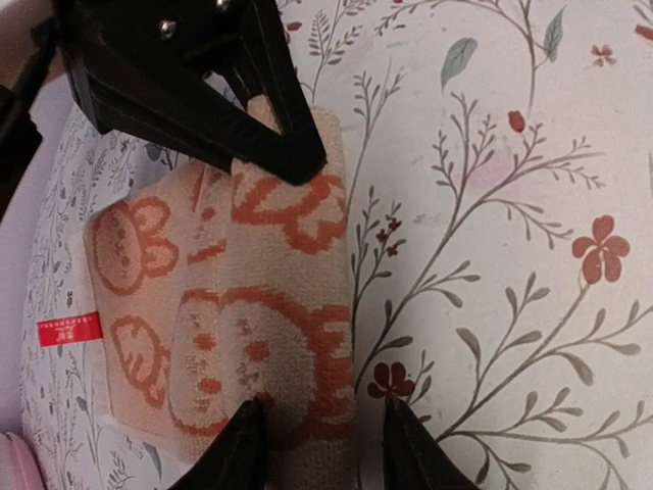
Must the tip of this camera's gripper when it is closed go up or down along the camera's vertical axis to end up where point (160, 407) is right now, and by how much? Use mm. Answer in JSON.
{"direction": "down", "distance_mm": 24}

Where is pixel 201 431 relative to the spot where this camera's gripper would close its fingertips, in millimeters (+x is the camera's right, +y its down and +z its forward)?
(-40, 10, 3)

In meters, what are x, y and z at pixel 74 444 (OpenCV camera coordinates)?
(-0.209, 0.172, 0.205)

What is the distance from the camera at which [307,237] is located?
0.324 ft

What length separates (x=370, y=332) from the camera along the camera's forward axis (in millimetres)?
106

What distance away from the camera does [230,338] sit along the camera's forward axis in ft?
0.31

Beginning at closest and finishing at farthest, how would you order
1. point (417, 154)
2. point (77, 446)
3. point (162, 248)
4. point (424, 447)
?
1. point (424, 447)
2. point (417, 154)
3. point (162, 248)
4. point (77, 446)

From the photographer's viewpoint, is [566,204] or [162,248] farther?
[162,248]

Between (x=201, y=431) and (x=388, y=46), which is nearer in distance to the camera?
(x=201, y=431)

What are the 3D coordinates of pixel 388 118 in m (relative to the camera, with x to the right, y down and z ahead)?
(0.024, -0.044, 0.121)

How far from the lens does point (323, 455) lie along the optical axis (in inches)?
3.30

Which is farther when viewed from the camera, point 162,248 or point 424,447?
point 162,248

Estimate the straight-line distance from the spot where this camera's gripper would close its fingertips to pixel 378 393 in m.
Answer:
0.02

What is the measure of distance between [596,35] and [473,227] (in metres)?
0.09

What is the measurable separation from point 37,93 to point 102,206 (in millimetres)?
185

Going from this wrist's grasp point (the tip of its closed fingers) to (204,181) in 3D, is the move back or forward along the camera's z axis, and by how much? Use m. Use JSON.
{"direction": "forward", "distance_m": 0.036}

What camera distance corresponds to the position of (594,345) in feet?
0.23

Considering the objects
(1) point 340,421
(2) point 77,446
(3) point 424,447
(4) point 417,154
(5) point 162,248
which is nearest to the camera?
(3) point 424,447

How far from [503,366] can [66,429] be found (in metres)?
0.34

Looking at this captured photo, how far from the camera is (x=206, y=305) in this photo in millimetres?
107

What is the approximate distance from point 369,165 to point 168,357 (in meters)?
0.11

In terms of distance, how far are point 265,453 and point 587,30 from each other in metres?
0.17

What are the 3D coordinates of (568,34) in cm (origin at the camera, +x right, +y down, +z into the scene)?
(8.9, -7.4, 8.9)

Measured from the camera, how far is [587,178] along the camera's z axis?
80 mm

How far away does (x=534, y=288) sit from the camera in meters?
0.08

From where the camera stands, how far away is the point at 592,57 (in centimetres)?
8.3

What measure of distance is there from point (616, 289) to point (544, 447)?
0.05 meters
